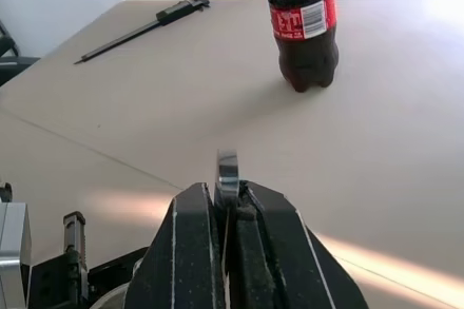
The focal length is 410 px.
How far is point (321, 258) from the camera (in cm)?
6.6
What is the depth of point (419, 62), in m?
0.392
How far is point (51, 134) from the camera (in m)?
0.525
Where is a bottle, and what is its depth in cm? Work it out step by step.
Pixel: (303, 7)
Endpoints: (270, 12), (335, 1)
Apparent size = √((335 - 270)² + (12 - 1)²) = 66 px
Actual size ≈ 5.5 cm
Distance from the camera = focal length · actual size / apparent size = 410 · 5.5 / 66 = 34.2 cm
